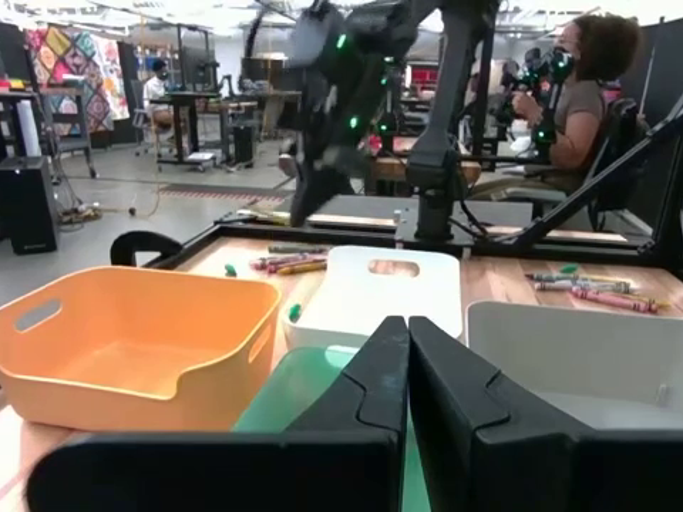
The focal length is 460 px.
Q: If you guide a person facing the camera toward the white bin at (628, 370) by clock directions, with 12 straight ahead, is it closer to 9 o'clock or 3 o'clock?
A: 9 o'clock
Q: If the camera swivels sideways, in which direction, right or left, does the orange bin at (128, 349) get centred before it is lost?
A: left
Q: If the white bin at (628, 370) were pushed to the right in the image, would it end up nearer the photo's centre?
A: no
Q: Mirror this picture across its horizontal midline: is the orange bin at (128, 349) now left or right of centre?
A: left
